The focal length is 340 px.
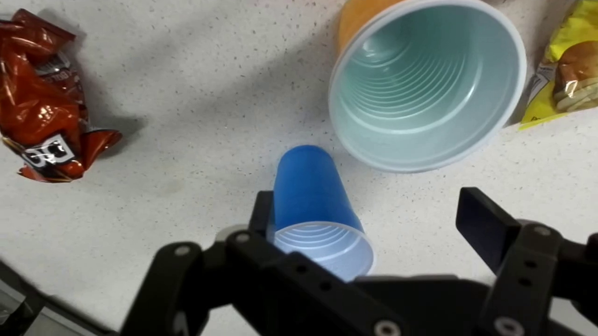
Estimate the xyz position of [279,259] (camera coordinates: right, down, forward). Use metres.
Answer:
(-0.006, 0.026, 0.097)

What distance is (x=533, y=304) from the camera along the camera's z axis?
76mm

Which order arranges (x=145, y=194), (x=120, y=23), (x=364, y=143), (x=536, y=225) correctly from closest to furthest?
(x=536, y=225) → (x=364, y=143) → (x=120, y=23) → (x=145, y=194)

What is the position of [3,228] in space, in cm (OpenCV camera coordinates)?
(-33.9, 6.9, 39.0)

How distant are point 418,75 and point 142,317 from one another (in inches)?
8.38

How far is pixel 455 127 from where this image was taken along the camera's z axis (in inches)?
7.78

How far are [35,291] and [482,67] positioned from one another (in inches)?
22.76

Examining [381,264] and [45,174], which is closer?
[45,174]

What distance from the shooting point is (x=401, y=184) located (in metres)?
0.35

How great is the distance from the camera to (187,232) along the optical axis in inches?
15.61

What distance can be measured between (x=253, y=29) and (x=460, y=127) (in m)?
0.16

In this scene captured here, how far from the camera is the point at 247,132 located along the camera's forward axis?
1.030 ft

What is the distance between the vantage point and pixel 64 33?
24.3 cm

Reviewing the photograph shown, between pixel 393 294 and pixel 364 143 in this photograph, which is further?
pixel 364 143

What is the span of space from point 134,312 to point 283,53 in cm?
22.6

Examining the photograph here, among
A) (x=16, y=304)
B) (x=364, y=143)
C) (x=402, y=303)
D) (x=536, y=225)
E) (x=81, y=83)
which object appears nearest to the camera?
(x=402, y=303)

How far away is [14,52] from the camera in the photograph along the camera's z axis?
0.740 ft

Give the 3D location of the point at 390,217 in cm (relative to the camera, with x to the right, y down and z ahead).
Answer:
(10.0, 5.6, 38.5)

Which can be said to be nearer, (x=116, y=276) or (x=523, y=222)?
(x=523, y=222)

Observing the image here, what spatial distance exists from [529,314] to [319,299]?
0.145ft

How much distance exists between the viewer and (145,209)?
37.2 cm

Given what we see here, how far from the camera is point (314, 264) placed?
0.309 ft

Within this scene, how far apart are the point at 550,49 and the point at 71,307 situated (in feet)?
2.10
